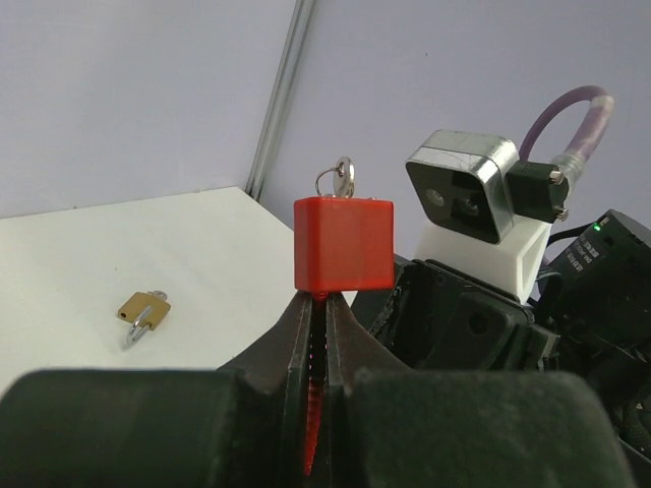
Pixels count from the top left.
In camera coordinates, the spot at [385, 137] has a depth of 68 cm.
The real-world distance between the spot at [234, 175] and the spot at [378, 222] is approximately 75 cm.
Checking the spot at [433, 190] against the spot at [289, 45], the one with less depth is the spot at [433, 190].
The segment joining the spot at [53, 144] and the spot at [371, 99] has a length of 49 cm.
